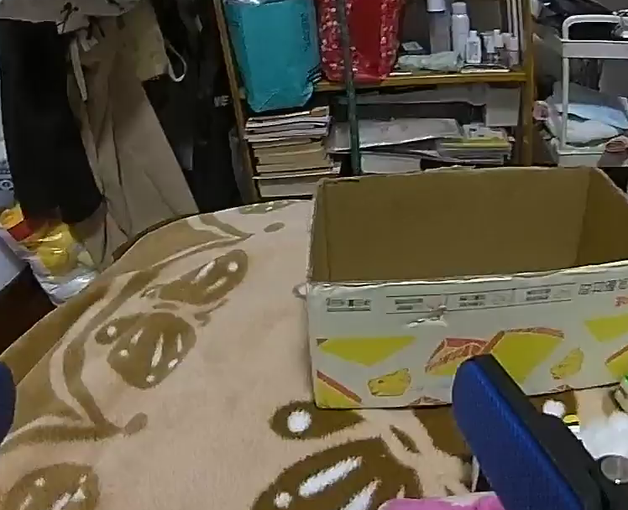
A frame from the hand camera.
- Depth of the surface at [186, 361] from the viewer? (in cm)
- 42.0 cm
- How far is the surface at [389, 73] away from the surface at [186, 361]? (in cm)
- 87.4 cm
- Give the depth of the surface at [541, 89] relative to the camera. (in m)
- 1.075 m
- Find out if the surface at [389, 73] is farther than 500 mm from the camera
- yes
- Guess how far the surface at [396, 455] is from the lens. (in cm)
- 32.5 cm
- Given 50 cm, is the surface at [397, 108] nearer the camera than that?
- no
